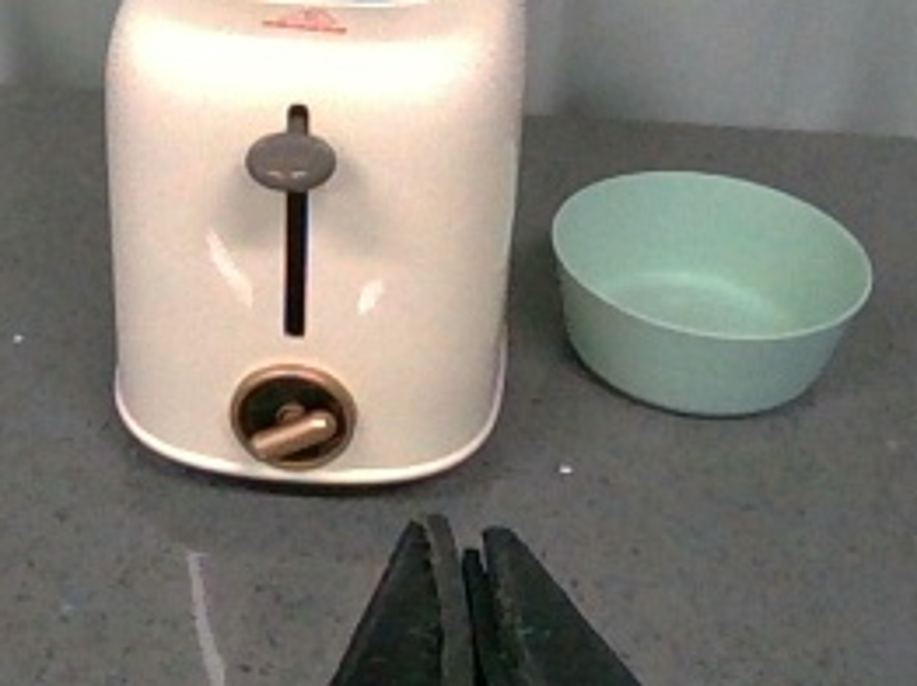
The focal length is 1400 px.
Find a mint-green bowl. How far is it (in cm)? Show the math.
Position in the image: (712, 292)
Opposite edges: (565, 294), (866, 294)
Apparent size = 866 - 565 = 301 px
Actual size ≈ 11.3 cm
Distance from the camera = focal length * actual size / apparent size = 1400 * 11.3 / 301 = 52.6 cm
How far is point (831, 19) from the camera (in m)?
0.711
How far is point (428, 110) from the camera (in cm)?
38.9
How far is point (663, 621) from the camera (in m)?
0.427
